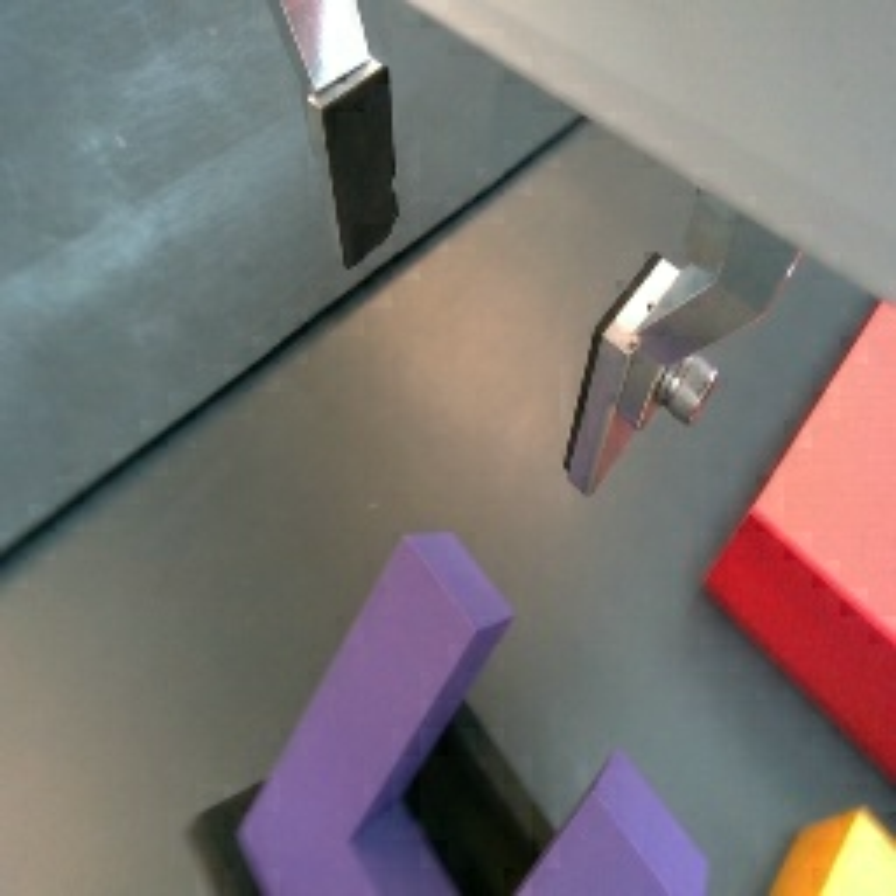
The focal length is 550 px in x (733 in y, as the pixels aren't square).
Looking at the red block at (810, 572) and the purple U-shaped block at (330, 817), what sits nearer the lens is the purple U-shaped block.
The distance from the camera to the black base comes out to 17.5 cm.
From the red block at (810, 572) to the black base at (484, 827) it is 13.9 cm.
